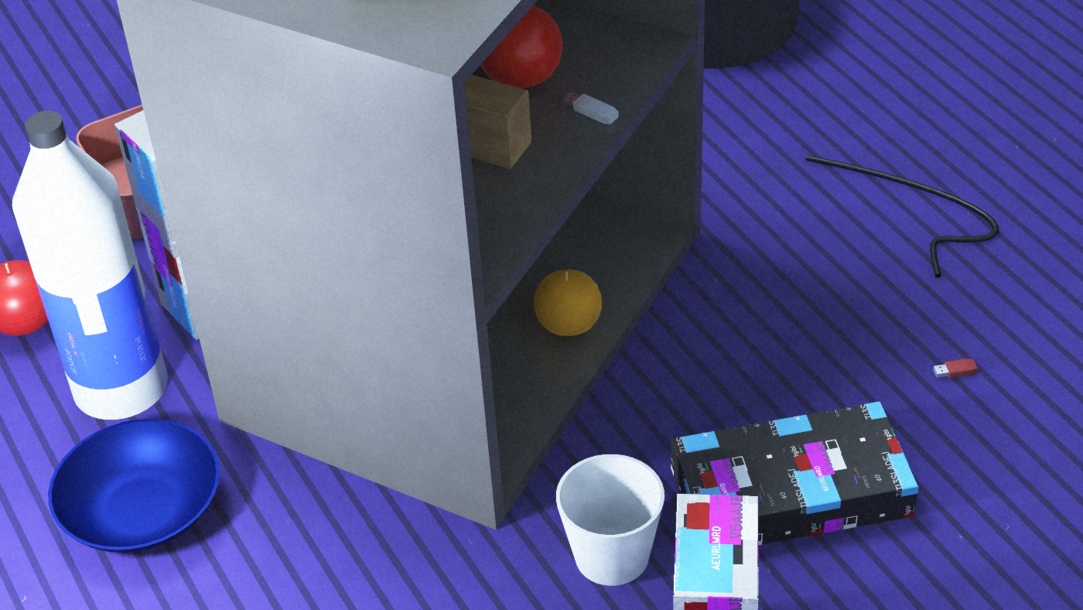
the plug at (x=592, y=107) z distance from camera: 160 centimetres.
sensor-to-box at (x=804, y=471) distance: 159 centimetres.
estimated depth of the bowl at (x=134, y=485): 166 centimetres.
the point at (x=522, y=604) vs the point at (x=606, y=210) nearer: The point at (x=522, y=604).
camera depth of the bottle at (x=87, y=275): 160 centimetres.
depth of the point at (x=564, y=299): 171 centimetres.
